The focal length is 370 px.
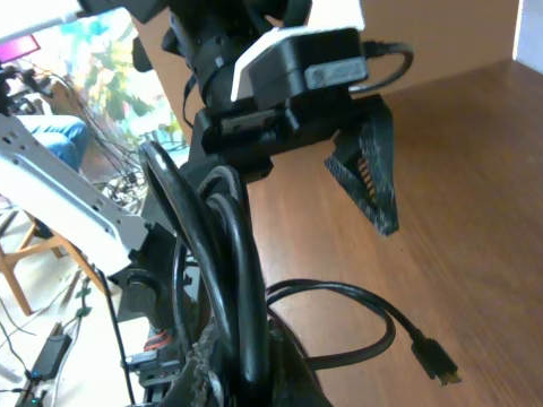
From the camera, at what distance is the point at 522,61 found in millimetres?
867

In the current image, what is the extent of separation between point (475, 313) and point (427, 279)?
2.72 inches

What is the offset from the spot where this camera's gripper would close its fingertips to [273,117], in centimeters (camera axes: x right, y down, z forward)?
(0.5, -8.6, 12.4)

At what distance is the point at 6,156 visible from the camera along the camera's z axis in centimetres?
33.5

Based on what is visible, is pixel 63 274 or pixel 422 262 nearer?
pixel 422 262

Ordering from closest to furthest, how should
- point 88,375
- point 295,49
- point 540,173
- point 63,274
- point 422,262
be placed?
point 295,49, point 422,262, point 540,173, point 88,375, point 63,274

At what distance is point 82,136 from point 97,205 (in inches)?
61.94

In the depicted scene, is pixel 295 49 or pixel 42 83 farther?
pixel 42 83

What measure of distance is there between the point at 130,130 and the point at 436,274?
2.335 meters

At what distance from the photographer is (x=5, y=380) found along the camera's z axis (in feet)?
4.922

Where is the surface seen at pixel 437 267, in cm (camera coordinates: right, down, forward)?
(22.3, 8.6, 50.5)

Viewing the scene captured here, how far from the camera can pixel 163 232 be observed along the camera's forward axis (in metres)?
0.455

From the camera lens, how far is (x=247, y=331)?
77 millimetres

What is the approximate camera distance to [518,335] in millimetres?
413

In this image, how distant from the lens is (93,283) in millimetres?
1863

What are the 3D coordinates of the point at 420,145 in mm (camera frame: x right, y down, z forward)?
(288, -113, 726)

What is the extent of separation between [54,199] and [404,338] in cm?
42.0

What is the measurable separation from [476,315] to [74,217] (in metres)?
0.471

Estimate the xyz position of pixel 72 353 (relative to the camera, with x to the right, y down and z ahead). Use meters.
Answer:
(-0.861, 0.650, 1.542)

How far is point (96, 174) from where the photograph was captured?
259.2cm

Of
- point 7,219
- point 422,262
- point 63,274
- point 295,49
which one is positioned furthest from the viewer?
point 7,219

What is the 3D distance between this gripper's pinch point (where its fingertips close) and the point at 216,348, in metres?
0.022

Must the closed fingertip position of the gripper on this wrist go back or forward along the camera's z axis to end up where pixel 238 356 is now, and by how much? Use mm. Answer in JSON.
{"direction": "back", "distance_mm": 18}

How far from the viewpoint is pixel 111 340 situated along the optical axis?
154.6 centimetres

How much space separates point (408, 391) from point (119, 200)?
94.46 inches

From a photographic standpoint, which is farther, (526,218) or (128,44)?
(128,44)

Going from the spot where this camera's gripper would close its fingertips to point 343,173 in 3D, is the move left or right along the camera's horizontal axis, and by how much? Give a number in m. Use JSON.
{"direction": "right", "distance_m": 0.056}
